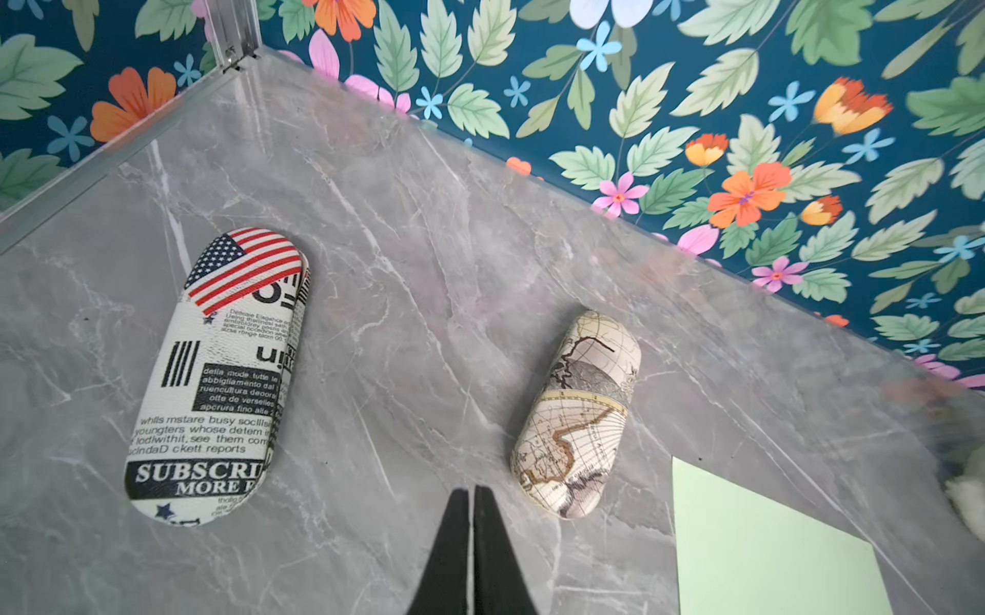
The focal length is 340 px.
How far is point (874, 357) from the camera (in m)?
0.478
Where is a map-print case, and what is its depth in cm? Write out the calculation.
Position in the image: (579, 416)
Endpoints: (542, 508), (620, 323)
Apparent size = √((620 − 542)² + (508 − 323)²) = 201 px
Actual size ≈ 15.3 cm
Distance = focal length × actual size ÷ apparent size = 340 × 15.3 ÷ 201 = 25.9 cm
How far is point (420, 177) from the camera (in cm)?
36.2
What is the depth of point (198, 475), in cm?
16.5
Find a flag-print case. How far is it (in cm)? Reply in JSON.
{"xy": [217, 373], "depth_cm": 18.4}
